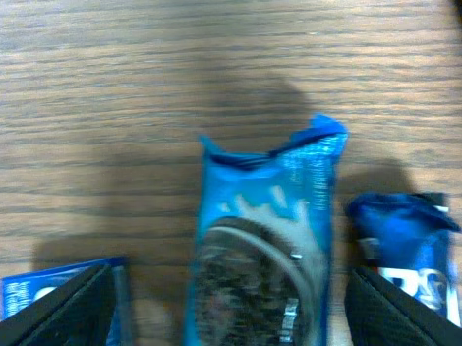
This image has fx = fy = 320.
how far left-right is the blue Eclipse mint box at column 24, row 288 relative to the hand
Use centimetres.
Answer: left by 7 centimetres
